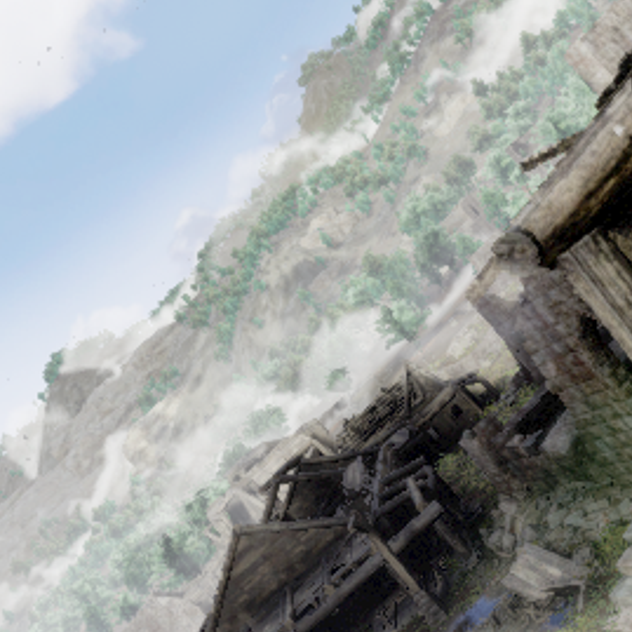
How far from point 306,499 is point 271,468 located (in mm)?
22606

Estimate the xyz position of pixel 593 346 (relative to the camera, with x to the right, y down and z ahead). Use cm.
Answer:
(808, 80, 2111)

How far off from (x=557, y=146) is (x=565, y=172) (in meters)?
3.47

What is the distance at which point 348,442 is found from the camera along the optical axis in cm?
6071

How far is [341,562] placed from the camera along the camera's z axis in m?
31.4

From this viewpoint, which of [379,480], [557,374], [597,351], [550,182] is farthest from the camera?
[379,480]

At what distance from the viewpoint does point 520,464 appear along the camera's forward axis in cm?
2799

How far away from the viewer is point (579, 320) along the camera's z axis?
20666mm

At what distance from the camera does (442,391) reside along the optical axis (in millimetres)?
55406

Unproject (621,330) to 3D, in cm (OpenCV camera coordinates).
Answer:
(199, 8, 470)

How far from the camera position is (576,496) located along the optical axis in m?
24.8

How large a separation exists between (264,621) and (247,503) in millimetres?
36847

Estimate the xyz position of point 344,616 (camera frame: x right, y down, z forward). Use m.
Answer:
(1.46, 11.83, 32.38)

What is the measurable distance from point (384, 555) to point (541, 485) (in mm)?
6173

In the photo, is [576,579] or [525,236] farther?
[576,579]

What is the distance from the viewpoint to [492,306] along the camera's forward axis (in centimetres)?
3097

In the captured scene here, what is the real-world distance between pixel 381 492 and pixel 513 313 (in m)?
10.8

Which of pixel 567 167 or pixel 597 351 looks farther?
pixel 597 351

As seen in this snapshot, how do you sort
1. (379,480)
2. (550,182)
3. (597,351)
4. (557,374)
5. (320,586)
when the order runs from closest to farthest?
(550,182) < (597,351) < (557,374) < (320,586) < (379,480)

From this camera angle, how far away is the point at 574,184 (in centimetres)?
446

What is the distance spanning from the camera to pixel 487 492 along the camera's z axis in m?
34.2

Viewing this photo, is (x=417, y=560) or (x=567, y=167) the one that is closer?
(x=567, y=167)

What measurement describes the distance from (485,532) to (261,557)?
9275mm
